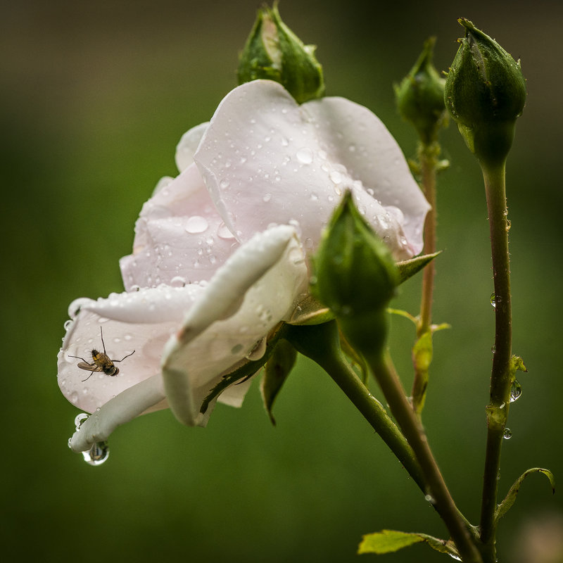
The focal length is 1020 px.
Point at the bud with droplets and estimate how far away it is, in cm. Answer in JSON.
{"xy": [355, 277], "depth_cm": 12.6}
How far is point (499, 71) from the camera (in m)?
0.149
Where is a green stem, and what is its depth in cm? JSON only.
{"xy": [500, 348], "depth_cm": 15.2}
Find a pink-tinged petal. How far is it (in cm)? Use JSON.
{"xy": [305, 167], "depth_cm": 15.5}
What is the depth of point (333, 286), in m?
0.127
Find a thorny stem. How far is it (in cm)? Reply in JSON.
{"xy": [430, 270], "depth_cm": 19.0}
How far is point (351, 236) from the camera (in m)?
0.125
